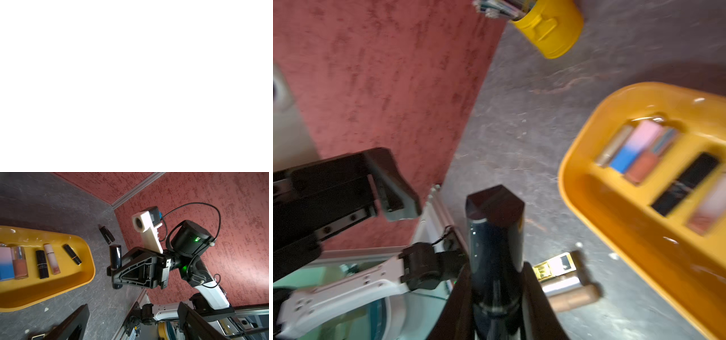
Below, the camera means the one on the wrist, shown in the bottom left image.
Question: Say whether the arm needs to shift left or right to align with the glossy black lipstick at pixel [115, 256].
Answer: left

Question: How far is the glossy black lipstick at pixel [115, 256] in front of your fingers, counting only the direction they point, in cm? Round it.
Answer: 8cm

